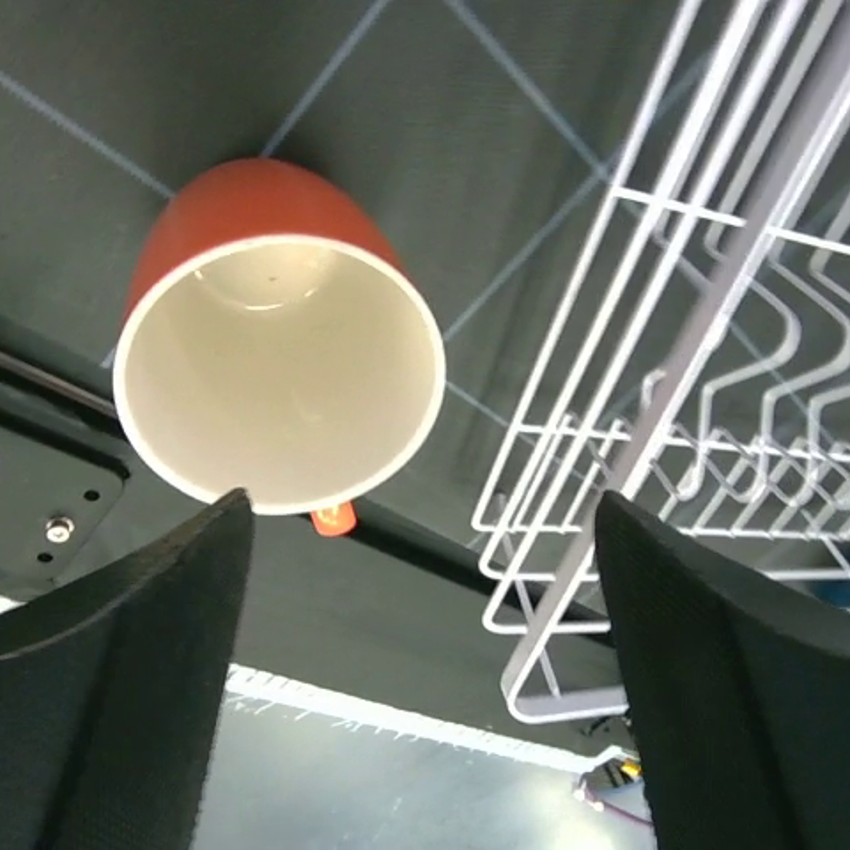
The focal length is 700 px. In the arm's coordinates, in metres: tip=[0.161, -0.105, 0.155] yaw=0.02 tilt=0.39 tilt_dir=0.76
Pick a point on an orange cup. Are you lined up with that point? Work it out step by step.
Orange cup: at (280, 358)
Where the gripper would land: (323, 290)
Gap right in the picture: about -0.018 m
Gap up in the picture: about -0.017 m
Picture right, in the arm's axes = (cos(yaw), sin(yaw)) = (cos(0.02), sin(0.02)) = (1.000, 0.020)
Picture up, in the arm's axes = (-sin(yaw), cos(yaw)) = (-0.020, 1.000)
Move = gap right * picture right + gap up * picture up = -0.018 * (1.000, 0.020) + (-0.017) * (-0.020, 1.000) = (-0.018, -0.017) m
New position = tip + move = (0.161, -0.105) + (-0.018, -0.017) = (0.143, -0.122) m
Distance to move = sqrt((-0.018)^2 + (-0.017)^2) = 0.025 m
Lined up (within 0.02 m)? 0.025 >= 0.02, so no
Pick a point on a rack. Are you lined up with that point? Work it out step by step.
Rack: at (767, 362)
Where the gripper would land: (323, 290)
Gap right in the picture: about 0.231 m
Gap up in the picture: about -0.079 m
Picture right, in the arm's axes = (cos(yaw), sin(yaw)) = (cos(0.02), sin(0.02)) = (1.000, 0.020)
Picture up, in the arm's axes = (-sin(yaw), cos(yaw)) = (-0.020, 1.000)
Move = gap right * picture right + gap up * picture up = 0.231 * (1.000, 0.020) + (-0.079) * (-0.020, 1.000) = (0.233, -0.074) m
New position = tip + move = (0.161, -0.105) + (0.233, -0.074) = (0.394, -0.179) m
Distance to move = sqrt(0.233^2 + (-0.074)^2) = 0.244 m
Lined up (within 0.02 m)? 0.244 >= 0.02, so no
